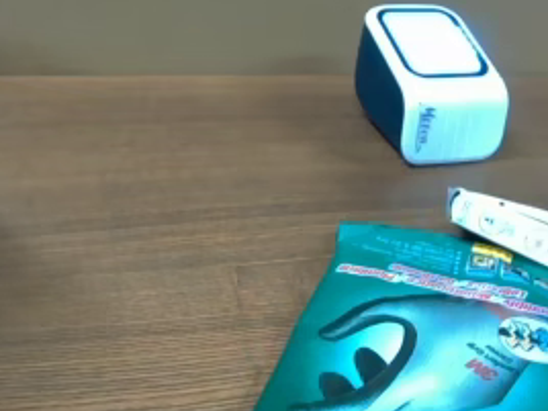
> Does moving the white barcode scanner to the image centre require decreasing its x-coordinate?
yes
> To slide the white barcode scanner to the horizontal centre of the photo, which way should it move, left or right?
left
